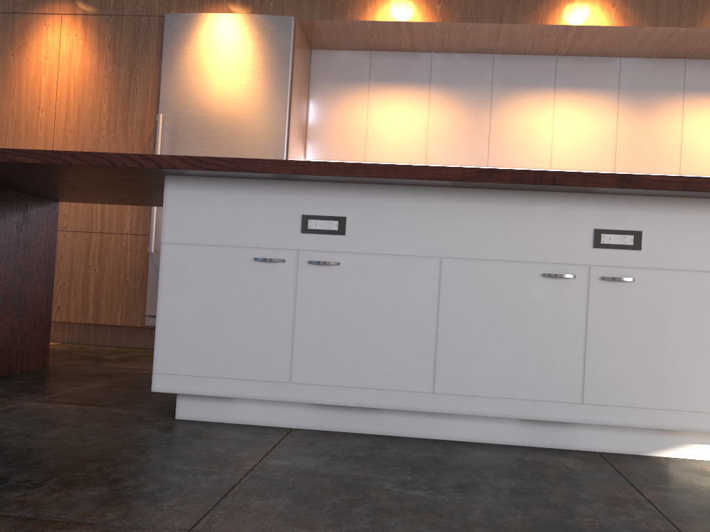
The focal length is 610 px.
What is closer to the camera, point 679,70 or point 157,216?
point 157,216

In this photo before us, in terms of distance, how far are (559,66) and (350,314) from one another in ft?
11.4

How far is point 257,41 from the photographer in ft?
14.3

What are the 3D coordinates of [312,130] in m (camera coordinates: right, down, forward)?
(-0.55, -1.20, 4.94)

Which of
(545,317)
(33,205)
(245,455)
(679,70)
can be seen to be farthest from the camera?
(679,70)

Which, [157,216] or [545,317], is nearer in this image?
[545,317]

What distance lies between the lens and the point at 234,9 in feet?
14.6

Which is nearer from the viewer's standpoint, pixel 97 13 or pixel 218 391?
pixel 218 391

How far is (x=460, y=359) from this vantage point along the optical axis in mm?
2173

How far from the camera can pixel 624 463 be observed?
6.69 ft

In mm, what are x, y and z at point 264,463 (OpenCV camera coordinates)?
(-343, 543, 1807)

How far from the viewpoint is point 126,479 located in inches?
63.1

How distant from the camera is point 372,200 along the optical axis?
2.21 m

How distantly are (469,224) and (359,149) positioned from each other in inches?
114

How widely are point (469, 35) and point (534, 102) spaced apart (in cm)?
74

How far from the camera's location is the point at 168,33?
444cm

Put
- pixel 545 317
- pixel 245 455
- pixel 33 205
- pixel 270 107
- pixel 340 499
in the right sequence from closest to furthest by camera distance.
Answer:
pixel 340 499, pixel 245 455, pixel 545 317, pixel 33 205, pixel 270 107

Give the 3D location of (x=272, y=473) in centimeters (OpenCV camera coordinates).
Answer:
(-30, 54, 172)

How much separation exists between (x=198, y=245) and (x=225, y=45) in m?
2.66

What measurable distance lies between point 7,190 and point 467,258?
2.28 meters

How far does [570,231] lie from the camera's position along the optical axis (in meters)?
2.15

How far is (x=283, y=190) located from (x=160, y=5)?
3086 mm

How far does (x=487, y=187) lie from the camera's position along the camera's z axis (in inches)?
84.5
